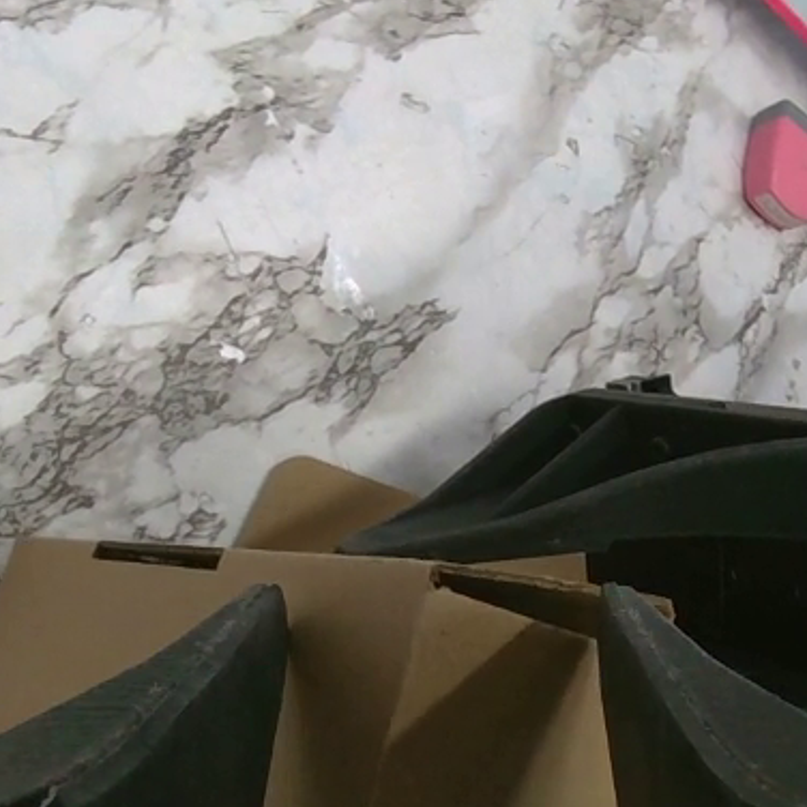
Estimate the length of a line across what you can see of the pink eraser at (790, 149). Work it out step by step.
Physical size ~ 5.9 cm
Edge pixels: (777, 225), (798, 107)
Size in the image = sqrt((798 - 777)**2 + (225 - 107)**2) = 120 px
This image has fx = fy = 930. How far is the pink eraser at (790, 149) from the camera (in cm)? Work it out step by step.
Distance from the camera = focal length * physical size / size in the image = 930 * 5.9 / 120 = 45.7 cm
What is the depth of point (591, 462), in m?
0.228
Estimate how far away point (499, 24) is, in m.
0.387
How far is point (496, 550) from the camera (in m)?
0.205
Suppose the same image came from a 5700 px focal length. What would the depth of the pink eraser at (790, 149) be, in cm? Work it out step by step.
Distance from the camera = focal length * physical size / size in the image = 5700 * 5.9 / 120 = 280.2 cm
